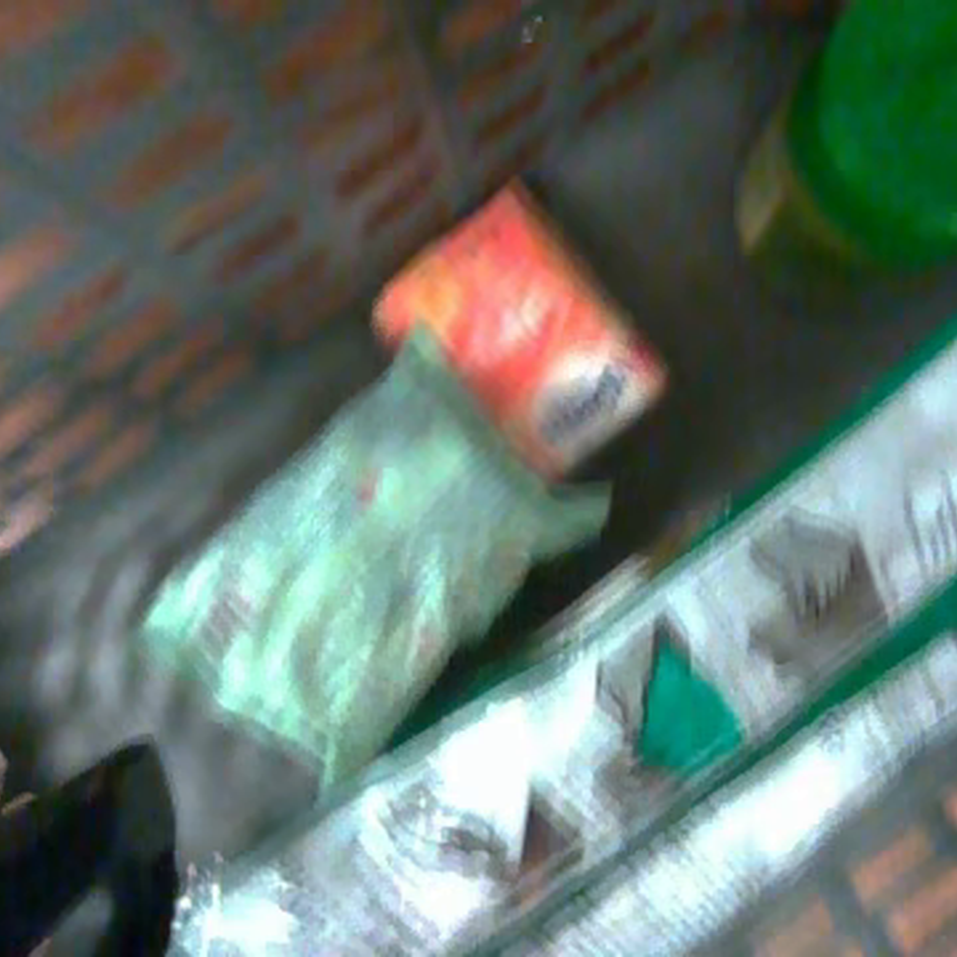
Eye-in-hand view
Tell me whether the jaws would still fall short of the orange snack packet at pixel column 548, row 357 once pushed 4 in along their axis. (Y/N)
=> Y
